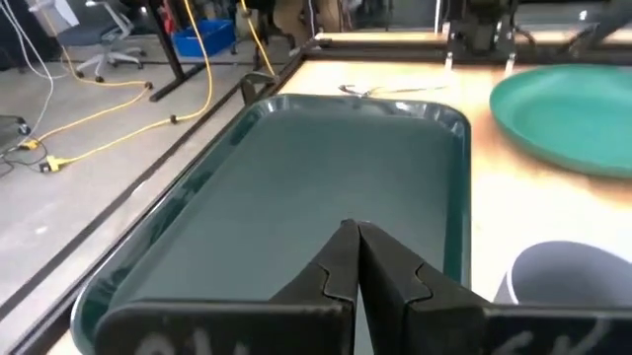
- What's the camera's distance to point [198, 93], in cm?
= 263.9
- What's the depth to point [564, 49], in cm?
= 56.1
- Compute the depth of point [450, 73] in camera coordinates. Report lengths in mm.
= 591
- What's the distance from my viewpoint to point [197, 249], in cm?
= 35.3
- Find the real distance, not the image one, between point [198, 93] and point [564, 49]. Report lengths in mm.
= 2569
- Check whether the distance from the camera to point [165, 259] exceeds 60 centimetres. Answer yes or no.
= No
